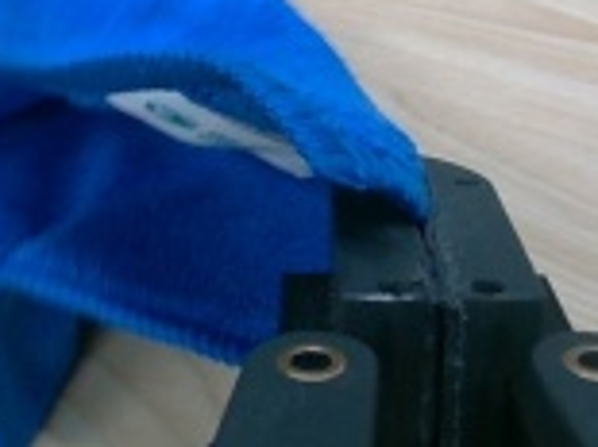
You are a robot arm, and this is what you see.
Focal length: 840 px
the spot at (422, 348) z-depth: 3.2 in
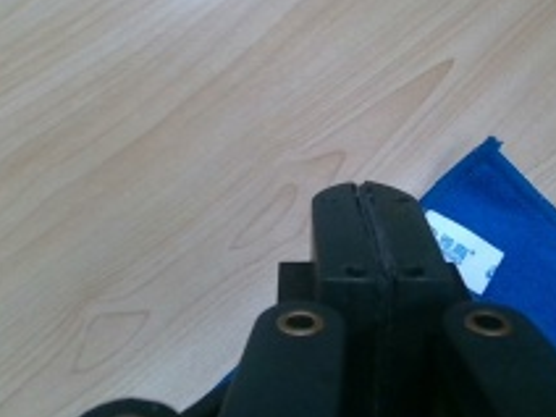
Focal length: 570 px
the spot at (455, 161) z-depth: 9.2 in
